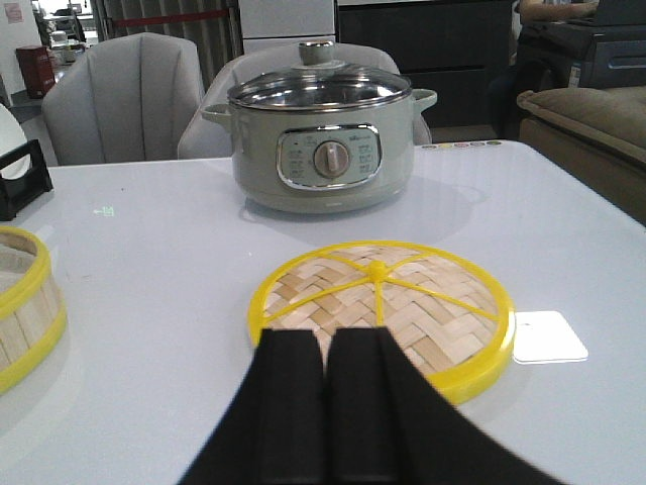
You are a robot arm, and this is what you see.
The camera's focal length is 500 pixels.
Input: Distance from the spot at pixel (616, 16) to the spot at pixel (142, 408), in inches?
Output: roughly 75.8 in
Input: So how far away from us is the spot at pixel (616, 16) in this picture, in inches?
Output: roughly 66.0 in
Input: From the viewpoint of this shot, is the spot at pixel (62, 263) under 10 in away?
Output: no
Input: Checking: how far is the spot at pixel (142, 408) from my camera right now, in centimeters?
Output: roughly 35.0 cm
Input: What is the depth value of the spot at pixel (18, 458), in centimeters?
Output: roughly 31.7 cm
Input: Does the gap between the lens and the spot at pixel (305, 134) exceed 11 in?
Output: yes
